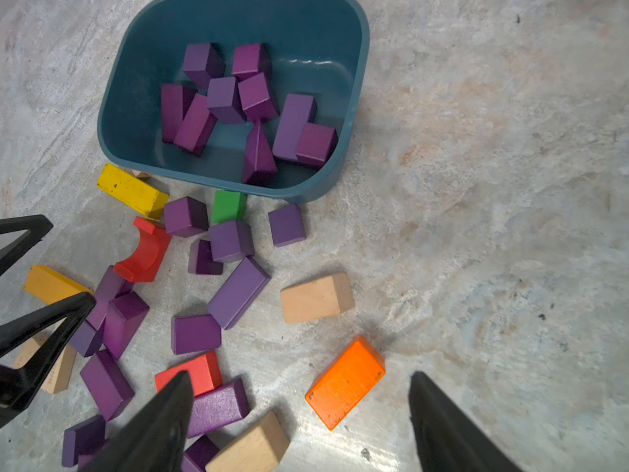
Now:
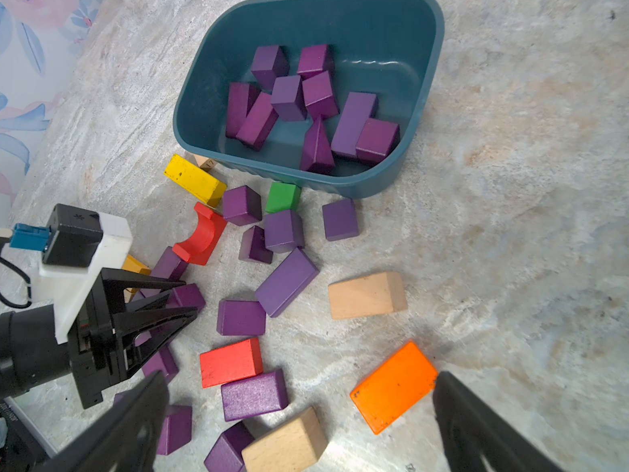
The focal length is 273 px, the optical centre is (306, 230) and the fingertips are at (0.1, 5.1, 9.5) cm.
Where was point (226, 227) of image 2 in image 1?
[171, 241]
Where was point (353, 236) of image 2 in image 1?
[301, 240]
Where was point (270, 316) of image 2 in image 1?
[224, 328]
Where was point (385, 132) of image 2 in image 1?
[323, 137]
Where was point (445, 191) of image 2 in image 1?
[383, 190]
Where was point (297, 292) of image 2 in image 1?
[250, 300]
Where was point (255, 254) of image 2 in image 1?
[203, 267]
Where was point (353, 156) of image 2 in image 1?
[295, 160]
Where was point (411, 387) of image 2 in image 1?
[361, 381]
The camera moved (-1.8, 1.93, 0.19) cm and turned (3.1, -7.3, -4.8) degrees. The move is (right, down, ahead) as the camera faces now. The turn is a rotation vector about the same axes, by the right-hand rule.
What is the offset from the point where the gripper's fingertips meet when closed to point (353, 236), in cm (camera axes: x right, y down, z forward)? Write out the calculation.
Match in image 1: (301, 240)
Lens distortion: small
Without the rotation = (301, 240) rotated by (-3.1, 7.3, 4.8) degrees = (334, 256)
Shift in y = 256 - 236 = 20 px
Pixels from centre = 256 - 230 = 26 px
Depth = (focal length * move down - pixels from centre * move ahead) / shift = (273 * 1.93 - 26 * 0.19) / 20 = (526.89 - 4.94) / 20 = 521.95 / 20 = 26.1 cm
Right of the camera = (x - centre x) * depth / focal length = (353 - 306) * 26.1 / 273 = 4.5 cm
Down from the camera = (y - centre y) * depth / focal length = (236 - 230) * 26.1 / 273 = 0.6 cm
Offset = (right, down, depth) - fingertips = (4.5, 0.6, 26.1) - (0.1, 5.1, 9.5) = (4.4, -4.5, 16.6) cm
Between the fingers? no
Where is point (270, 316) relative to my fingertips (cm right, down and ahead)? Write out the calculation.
Match in image 1: (224, 328)
Lens distortion: small
Without the rotation = (224, 328) rotated by (-3.1, 7.3, 4.8) degrees = (251, 336)
Shift in y = 336 - 316 = 20 px
Pixels from centre = 336 - 230 = 106 px
Depth = (focal length * move down - pixels from centre * move ahead) / shift = (273 * 1.93 - 106 * 0.19) / 20 = (526.89 - 20.14) / 20 = 506.75 / 20 = 25.3 cm
Right of the camera ≈ -3.4 cm
Down from the camera ≈ 7.4 cm
Offset = (right, down, depth) - fingertips = (-3.4, 7.4, 25.3) - (0.1, 5.1, 9.5) = (-3.5, 2.3, 15.8) cm
Between the fingers? no
